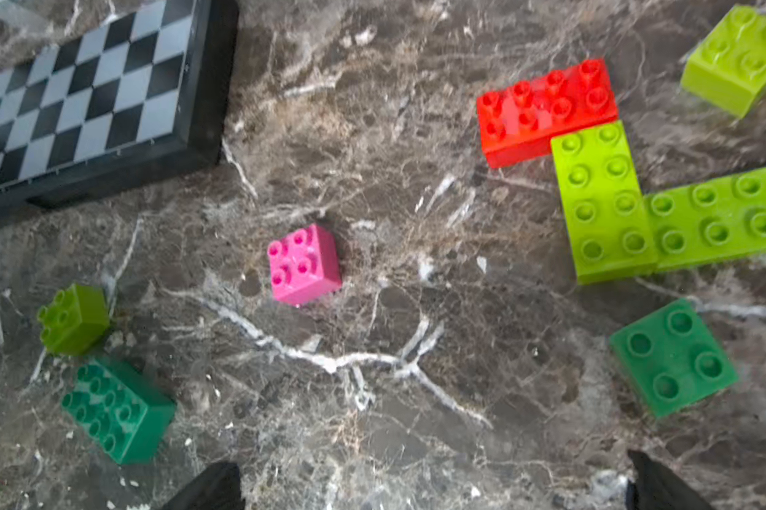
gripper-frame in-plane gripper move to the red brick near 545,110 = right by 5 cm / up by 5 cm
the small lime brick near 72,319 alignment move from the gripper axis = left by 24 cm / down by 7 cm
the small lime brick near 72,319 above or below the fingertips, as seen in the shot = above
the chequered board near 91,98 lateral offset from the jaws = left by 27 cm
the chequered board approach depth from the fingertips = 27 cm
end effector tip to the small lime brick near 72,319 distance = 29 cm
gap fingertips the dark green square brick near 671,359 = 11 cm
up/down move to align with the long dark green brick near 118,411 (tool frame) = down by 9 cm
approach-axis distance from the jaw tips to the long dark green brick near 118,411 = 10 cm
